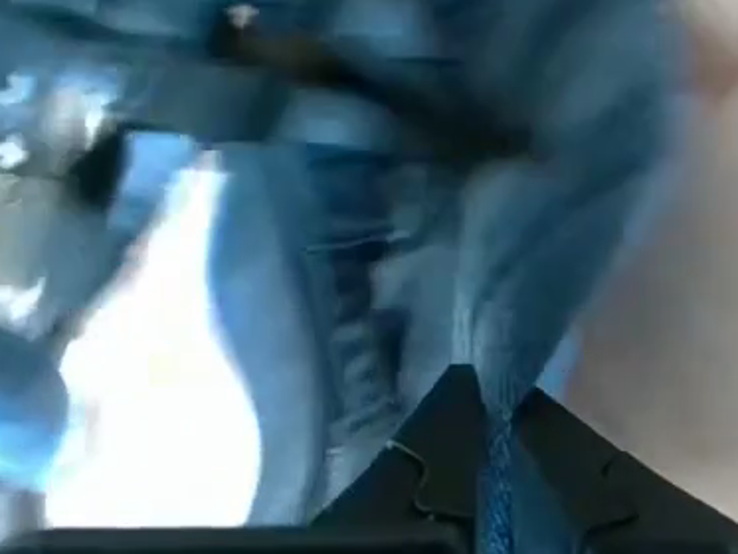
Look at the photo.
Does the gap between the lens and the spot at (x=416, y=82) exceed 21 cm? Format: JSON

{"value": false}

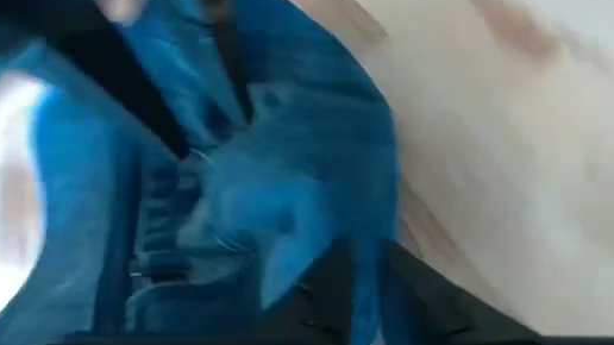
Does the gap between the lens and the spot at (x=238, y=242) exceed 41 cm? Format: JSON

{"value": false}

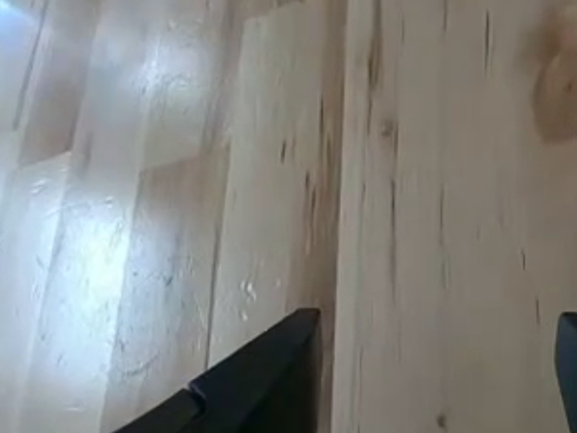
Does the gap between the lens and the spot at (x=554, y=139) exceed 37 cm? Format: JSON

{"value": false}

